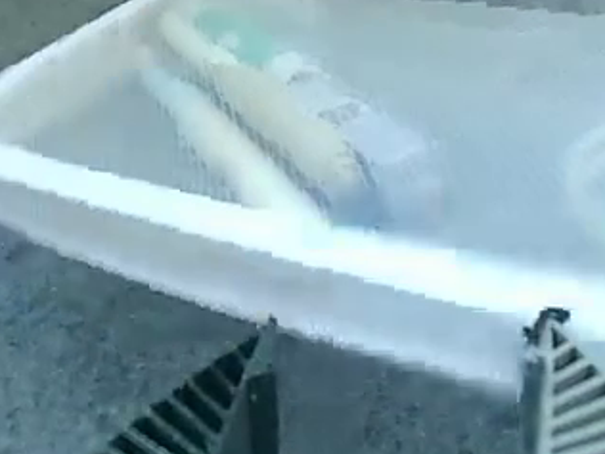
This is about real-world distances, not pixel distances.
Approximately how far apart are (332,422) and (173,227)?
8.4 centimetres

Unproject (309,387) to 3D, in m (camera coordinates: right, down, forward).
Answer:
(0.002, 0.045, 0.243)

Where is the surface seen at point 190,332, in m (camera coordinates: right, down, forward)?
(-0.033, 0.031, 0.257)

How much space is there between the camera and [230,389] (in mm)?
119

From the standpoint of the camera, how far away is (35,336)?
264 millimetres

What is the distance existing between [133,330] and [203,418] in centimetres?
15.1

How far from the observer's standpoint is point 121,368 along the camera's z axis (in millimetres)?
254

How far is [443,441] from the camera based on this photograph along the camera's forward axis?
230mm

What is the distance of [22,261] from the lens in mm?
279

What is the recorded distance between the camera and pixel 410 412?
23.6 centimetres

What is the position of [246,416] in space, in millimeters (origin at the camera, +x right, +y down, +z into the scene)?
(-8, 26, 120)

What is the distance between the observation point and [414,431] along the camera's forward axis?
232 mm

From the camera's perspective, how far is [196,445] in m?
0.109

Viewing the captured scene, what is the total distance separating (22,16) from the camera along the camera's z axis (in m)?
0.344
